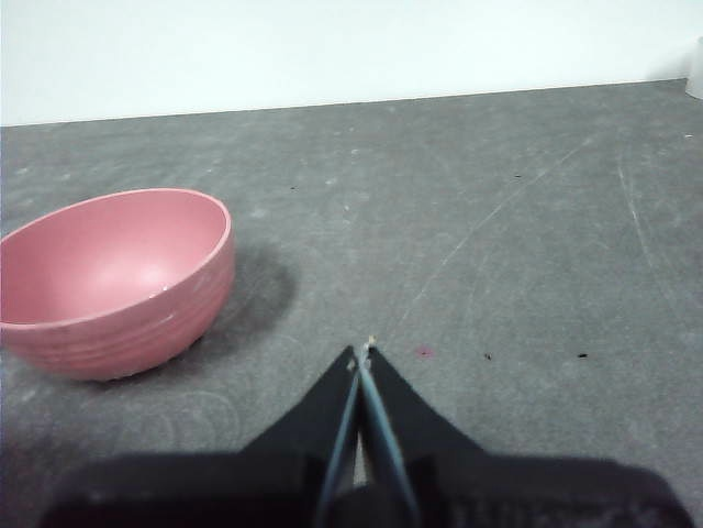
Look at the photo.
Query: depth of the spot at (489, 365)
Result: The camera is 11 in from the spot at (489, 365).
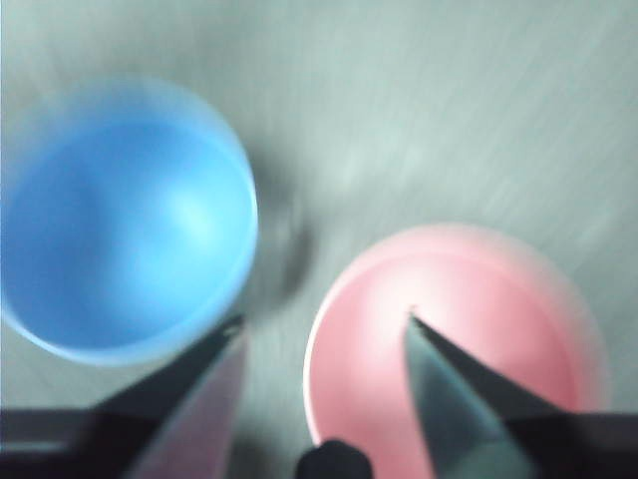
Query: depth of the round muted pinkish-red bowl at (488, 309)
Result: The camera is 11 in from the round muted pinkish-red bowl at (488, 309).
